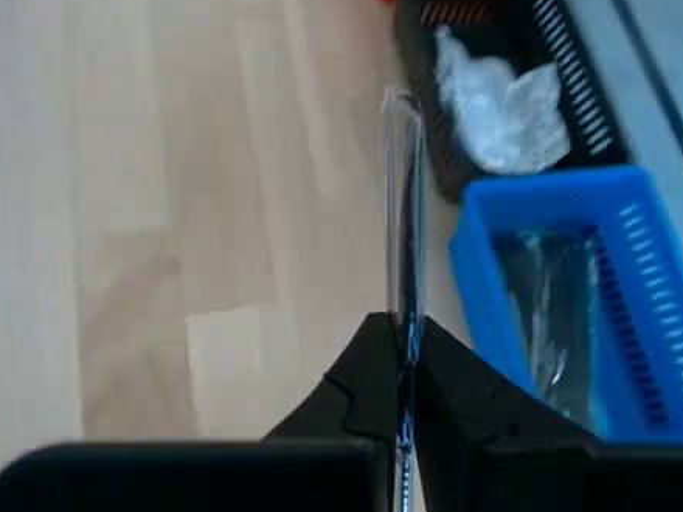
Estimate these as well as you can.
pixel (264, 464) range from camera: 34 mm
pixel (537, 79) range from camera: 315 mm
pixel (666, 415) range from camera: 267 mm
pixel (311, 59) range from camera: 316 mm
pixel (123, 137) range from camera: 273 mm
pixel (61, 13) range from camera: 289 mm
